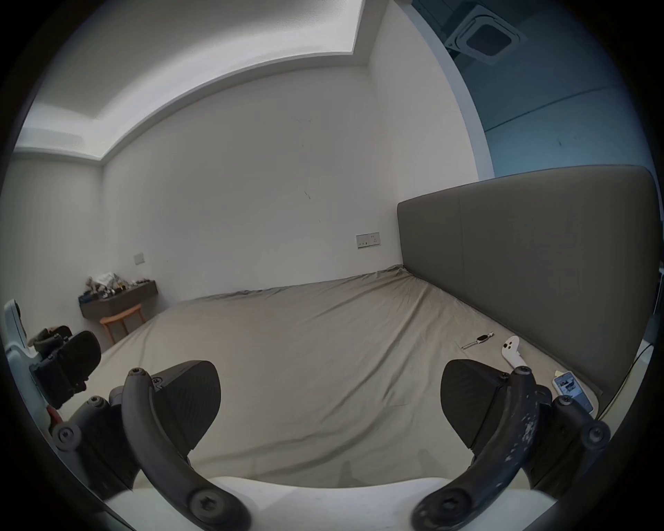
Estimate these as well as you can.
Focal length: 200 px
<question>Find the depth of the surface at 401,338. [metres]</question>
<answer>0.62</answer>
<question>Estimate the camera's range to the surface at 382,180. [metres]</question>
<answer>1.36</answer>
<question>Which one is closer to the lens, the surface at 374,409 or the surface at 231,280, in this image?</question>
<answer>surface at 374,409</answer>
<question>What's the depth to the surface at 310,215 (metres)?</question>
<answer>1.38</answer>
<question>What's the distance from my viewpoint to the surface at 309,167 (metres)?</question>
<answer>1.31</answer>
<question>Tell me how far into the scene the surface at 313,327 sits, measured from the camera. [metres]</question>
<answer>0.80</answer>
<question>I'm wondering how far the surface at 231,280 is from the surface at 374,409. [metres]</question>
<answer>1.42</answer>
